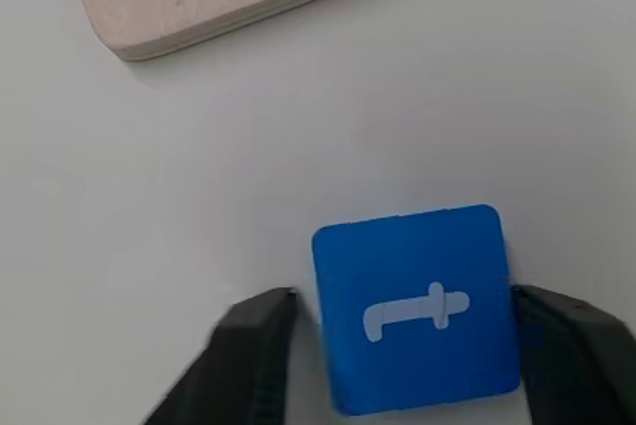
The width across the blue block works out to 0.03 m.
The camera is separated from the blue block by 0.10 m.
